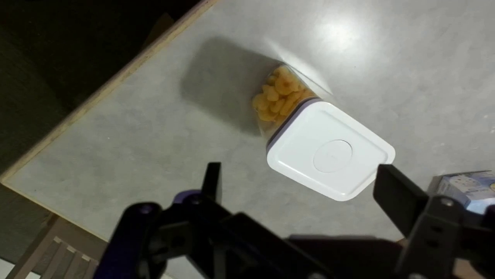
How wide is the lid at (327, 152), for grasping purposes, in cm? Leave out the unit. 10.7
